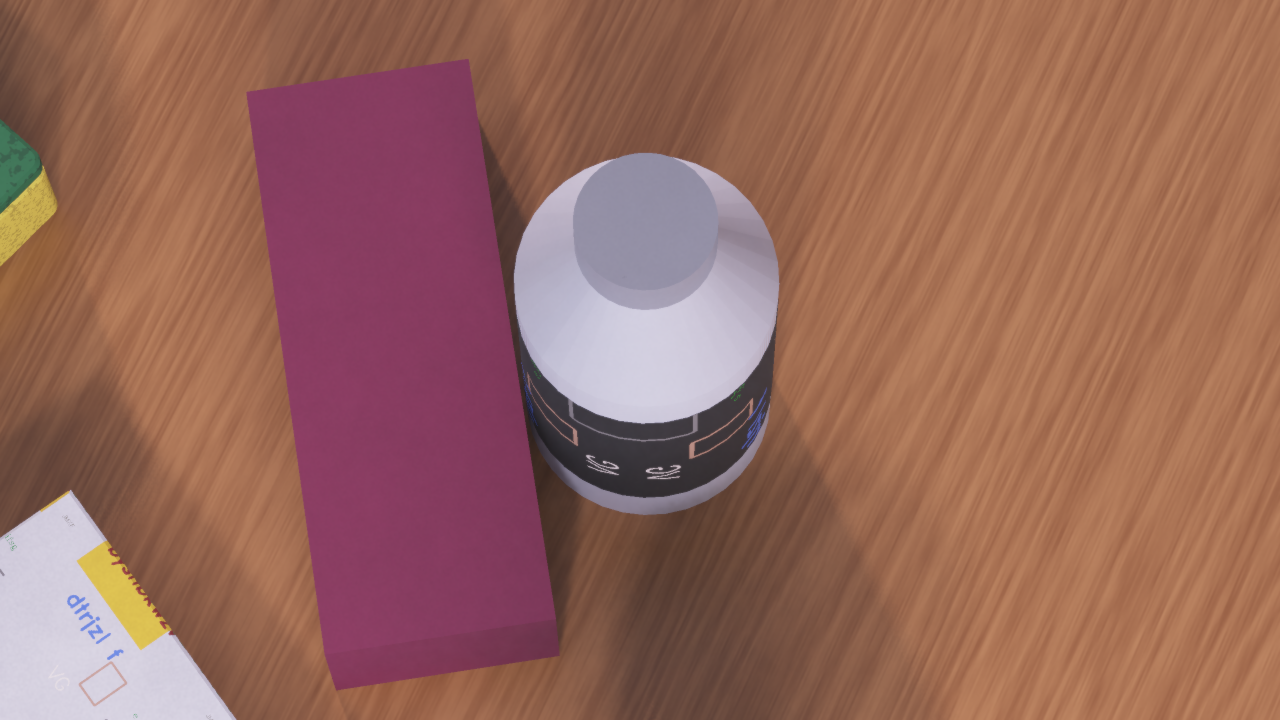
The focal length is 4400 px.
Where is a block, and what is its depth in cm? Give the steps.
Location: (401, 376)
Edges: (356, 75), (445, 673)
Span in the image = √((445 − 356)² + (673 − 75)²) = 605 px
Real span ≈ 13.9 cm
Depth = focal length × real span ÷ span in the image = 4400 × 13.9 ÷ 605 = 101.1 cm
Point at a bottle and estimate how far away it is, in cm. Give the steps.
Location: (647, 332)
Edges: (518, 334), (775, 334)
Span in the image = 775 − 518 = 257 px
Real span ≈ 5.5 cm
Depth = focal length × real span ÷ span in the image = 4400 × 5.5 ÷ 257 = 94.2 cm
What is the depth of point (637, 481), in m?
0.990
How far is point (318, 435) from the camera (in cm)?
98.7
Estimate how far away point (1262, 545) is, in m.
1.014
